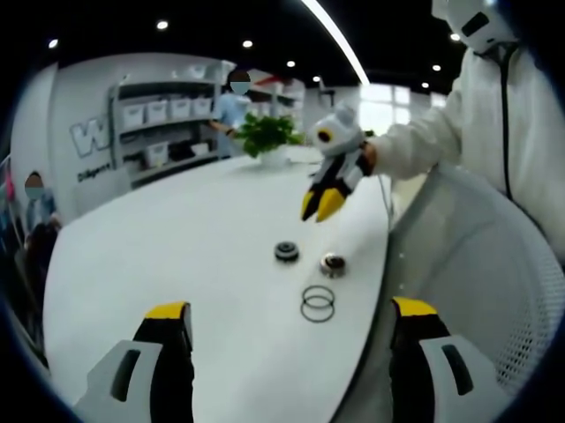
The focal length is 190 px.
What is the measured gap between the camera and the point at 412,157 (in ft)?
0.930

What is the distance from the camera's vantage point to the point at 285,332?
0.620 ft

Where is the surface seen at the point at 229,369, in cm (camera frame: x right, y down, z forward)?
(-6.0, 16.2, 14.1)

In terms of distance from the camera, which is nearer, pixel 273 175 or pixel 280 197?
pixel 280 197

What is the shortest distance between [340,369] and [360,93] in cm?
555.1

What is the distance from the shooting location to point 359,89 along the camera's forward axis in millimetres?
3985

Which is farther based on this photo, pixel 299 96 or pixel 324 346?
pixel 299 96

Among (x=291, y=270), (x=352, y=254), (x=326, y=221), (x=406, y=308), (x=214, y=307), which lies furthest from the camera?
(x=326, y=221)

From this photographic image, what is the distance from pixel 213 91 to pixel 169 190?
2402mm

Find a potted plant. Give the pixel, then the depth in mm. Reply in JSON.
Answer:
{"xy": [269, 132], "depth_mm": 852}

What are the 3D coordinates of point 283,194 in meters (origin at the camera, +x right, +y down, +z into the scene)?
(-0.011, -0.069, 0.602)

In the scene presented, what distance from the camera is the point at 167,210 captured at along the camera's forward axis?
520 millimetres

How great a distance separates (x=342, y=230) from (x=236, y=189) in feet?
1.418

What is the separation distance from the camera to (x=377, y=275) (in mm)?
267

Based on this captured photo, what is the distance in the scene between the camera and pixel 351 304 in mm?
222

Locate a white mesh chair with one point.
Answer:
(468, 265)

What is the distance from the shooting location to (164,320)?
69 mm

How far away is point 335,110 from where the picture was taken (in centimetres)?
26.1

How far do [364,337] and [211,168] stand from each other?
116.1 centimetres
